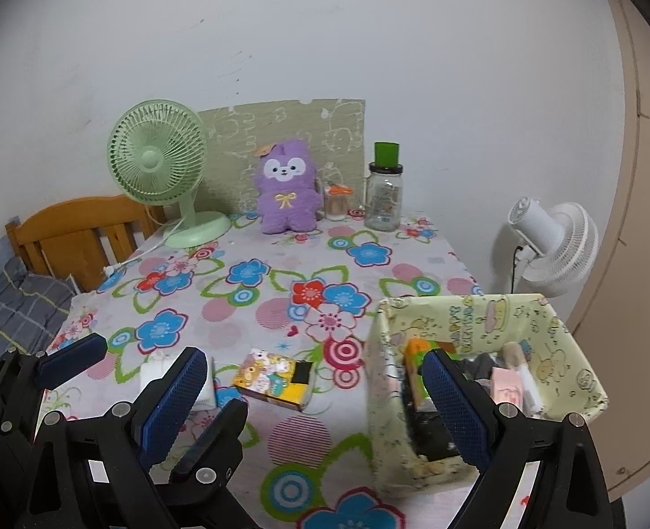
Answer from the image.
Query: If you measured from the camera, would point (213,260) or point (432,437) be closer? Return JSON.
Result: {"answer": "point (432,437)"}
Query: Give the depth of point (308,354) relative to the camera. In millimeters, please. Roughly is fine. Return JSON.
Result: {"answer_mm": 314}
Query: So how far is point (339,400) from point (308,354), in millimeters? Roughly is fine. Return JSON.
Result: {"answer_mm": 72}
